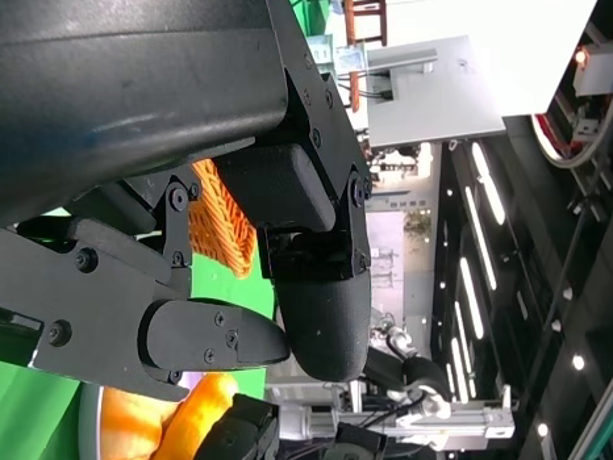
what depth is pixel (147, 20) at
Give it in meters. Answer: 0.07
Work out how far pixel (446, 423) is from the camera's viewpoint. Give it in meters. Answer: 2.60
What's the distance to pixel (551, 45) from the camera position? Give it in meters. Answer: 2.07
Which one's further back, pixel (562, 440) or pixel (399, 452)? Answer: pixel (562, 440)
